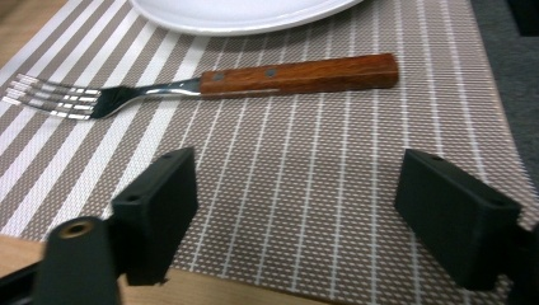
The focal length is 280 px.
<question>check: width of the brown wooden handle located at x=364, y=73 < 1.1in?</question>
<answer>Yes.</answer>
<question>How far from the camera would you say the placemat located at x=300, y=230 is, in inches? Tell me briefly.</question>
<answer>Looks like 4.1in.</answer>
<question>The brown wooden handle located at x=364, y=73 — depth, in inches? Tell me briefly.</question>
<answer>Roughly 5.1in.</answer>
